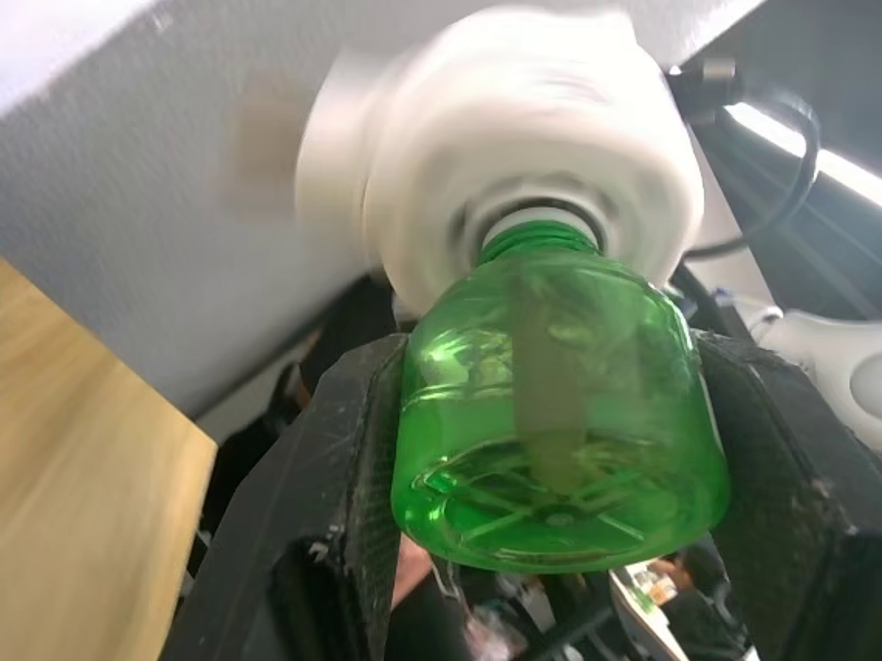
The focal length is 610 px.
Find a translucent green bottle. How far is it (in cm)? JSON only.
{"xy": [562, 451], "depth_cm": 7.0}
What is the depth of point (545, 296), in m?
0.082
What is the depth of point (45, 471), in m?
0.331
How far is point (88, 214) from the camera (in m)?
0.607
